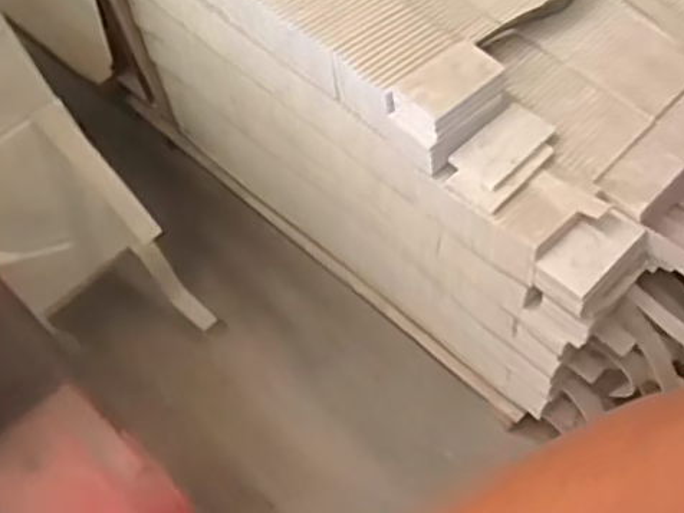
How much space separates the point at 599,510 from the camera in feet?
1.046

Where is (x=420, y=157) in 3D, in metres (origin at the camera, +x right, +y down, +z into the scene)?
(0.110, -0.136, 1.098)

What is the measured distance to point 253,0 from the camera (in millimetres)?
1190

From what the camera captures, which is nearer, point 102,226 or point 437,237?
point 437,237

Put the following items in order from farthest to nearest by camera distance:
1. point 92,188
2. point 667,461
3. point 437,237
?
1. point 92,188
2. point 437,237
3. point 667,461

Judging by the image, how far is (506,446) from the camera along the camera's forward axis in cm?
148.1

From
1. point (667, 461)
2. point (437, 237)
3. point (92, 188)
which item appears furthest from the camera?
point (92, 188)

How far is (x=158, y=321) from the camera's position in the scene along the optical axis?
1.653 m

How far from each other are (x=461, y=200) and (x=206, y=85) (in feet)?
2.076

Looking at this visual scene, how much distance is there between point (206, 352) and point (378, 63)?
0.716 m

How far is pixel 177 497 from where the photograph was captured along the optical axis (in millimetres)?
1096

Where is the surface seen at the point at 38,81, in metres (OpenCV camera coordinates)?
(-0.476, -0.279, 1.340)

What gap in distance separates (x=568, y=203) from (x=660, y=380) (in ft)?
1.184

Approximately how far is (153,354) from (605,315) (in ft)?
2.836

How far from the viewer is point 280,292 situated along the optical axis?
5.562 ft

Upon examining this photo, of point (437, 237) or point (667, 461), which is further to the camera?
point (437, 237)

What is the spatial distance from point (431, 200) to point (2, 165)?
689mm

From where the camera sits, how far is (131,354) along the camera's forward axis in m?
1.570

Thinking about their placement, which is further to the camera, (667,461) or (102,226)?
(102,226)

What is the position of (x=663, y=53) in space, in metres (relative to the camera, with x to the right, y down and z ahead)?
(0.509, -0.320, 1.227)

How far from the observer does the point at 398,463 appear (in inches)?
59.74

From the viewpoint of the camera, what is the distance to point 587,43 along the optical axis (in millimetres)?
1283

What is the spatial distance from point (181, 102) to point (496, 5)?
26.41 inches
